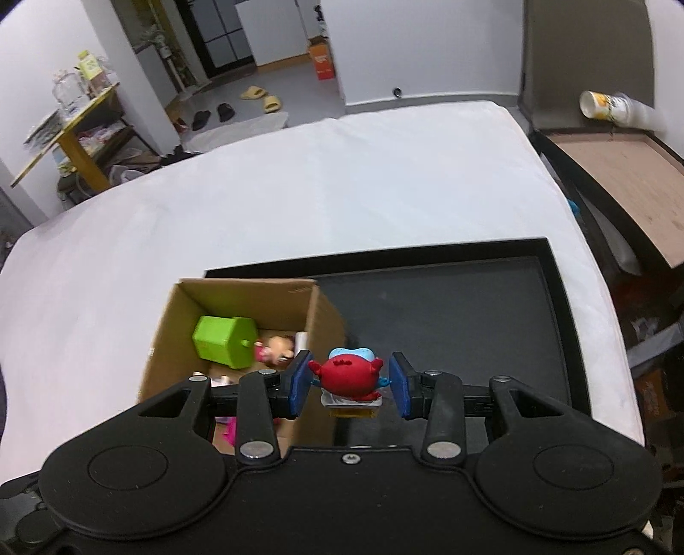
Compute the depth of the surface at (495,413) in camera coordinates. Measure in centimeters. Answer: 7.7 cm
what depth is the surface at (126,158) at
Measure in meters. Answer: 1.297 m
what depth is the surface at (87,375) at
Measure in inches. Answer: 14.1 in
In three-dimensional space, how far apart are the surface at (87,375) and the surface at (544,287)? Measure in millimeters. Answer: 637 mm
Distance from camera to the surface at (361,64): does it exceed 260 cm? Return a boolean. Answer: False
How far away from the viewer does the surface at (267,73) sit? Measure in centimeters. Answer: 208.0 cm
